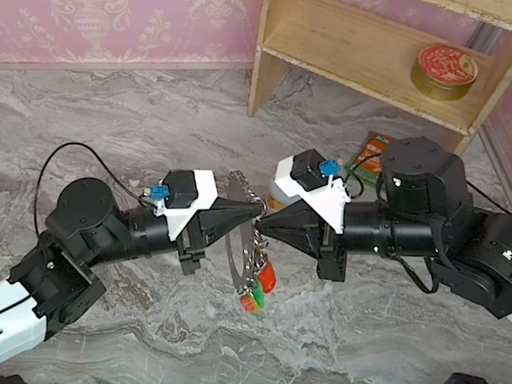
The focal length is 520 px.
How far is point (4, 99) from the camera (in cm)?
117.9
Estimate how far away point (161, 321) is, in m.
0.860
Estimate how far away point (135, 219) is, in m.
0.578
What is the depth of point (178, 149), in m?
1.083
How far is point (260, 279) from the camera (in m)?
0.601
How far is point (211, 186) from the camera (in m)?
0.516
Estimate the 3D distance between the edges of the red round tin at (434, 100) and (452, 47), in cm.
10.3
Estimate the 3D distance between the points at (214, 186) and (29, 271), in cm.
21.7
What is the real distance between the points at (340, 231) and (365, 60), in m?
0.490
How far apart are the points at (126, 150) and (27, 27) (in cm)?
38.1
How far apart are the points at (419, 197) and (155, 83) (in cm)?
79.4
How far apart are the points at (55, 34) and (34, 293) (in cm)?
78.1
